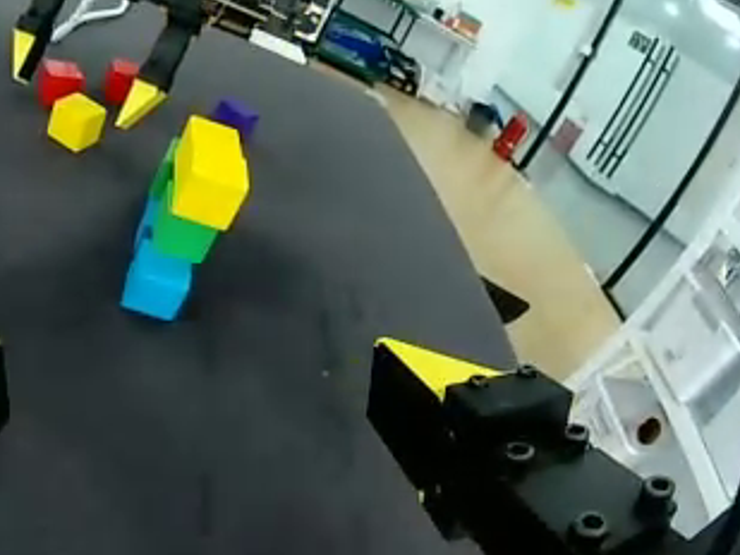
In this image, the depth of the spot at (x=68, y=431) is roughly 18.8 cm.
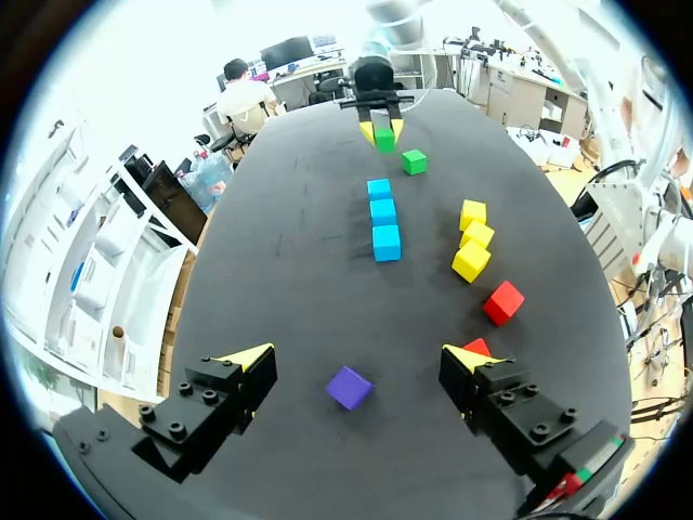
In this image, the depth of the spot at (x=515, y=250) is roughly 24.8 cm.
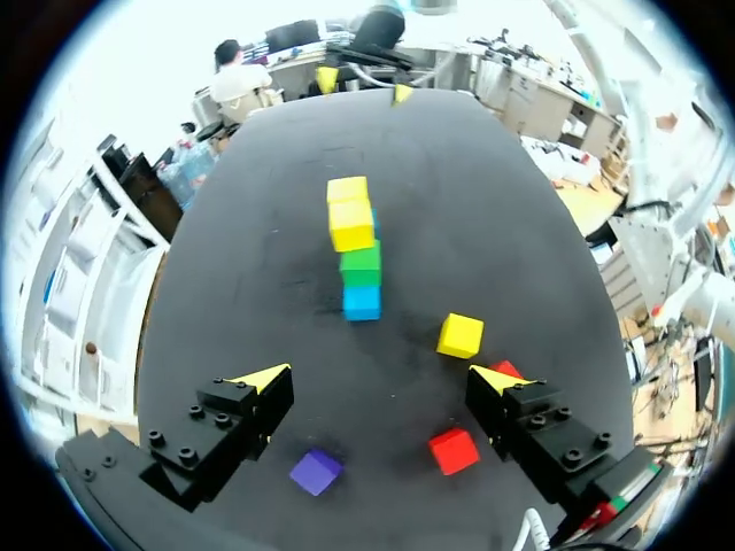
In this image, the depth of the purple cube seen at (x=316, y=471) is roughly 14.4 cm.
